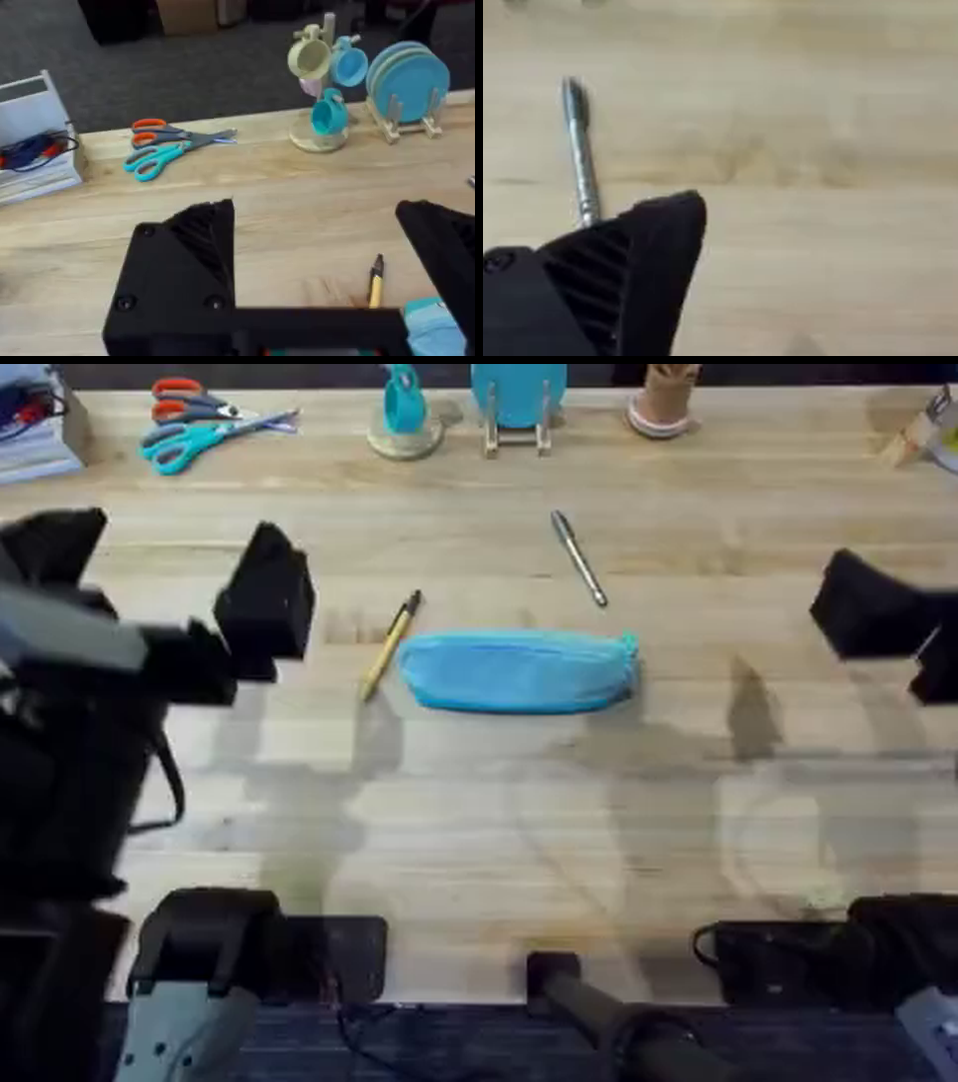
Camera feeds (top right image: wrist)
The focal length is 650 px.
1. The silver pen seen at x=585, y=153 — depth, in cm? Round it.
About 49 centimetres.
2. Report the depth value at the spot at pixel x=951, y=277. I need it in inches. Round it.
About 16 inches.
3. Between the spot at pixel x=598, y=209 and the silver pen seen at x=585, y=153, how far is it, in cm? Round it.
About 5 centimetres.
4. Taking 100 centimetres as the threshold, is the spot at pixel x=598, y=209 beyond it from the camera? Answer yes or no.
No.
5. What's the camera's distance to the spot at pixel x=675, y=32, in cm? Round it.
About 56 centimetres.
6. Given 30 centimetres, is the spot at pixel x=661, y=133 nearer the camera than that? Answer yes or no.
No.
